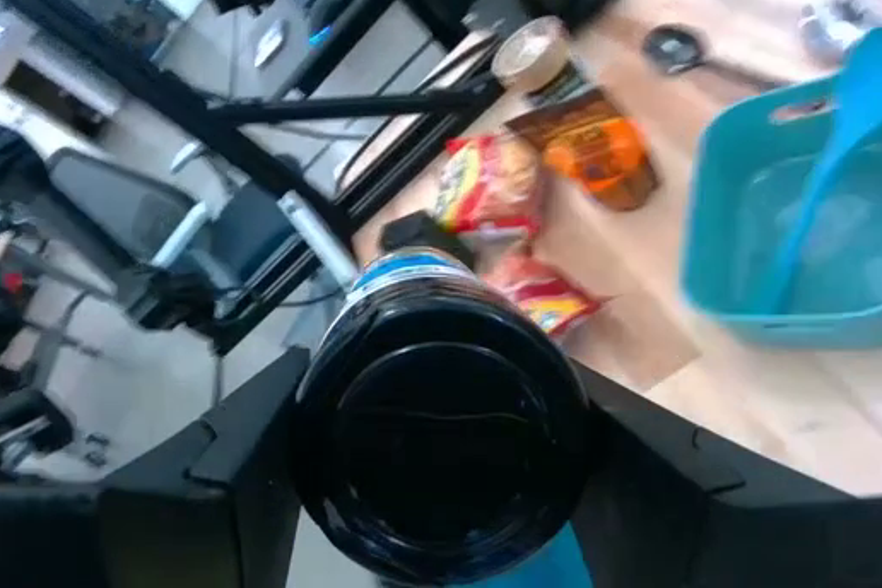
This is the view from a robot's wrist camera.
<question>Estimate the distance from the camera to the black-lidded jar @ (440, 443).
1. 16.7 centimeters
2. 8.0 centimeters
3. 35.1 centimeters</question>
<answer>2</answer>
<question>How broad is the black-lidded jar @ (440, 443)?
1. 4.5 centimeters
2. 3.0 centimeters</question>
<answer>1</answer>
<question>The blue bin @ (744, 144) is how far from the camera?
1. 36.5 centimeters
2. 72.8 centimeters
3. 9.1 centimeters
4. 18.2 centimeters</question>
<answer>1</answer>
